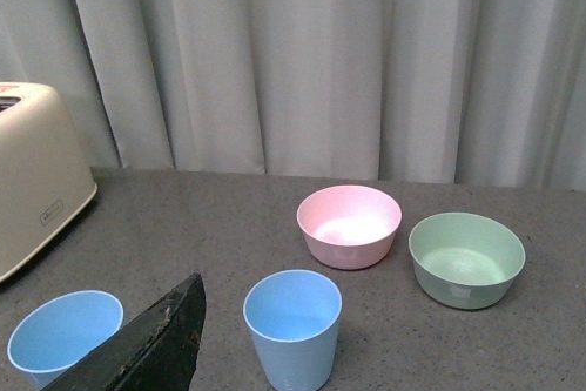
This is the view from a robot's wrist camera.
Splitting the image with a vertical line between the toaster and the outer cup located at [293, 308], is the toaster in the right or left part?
left

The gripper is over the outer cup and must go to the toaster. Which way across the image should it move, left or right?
left

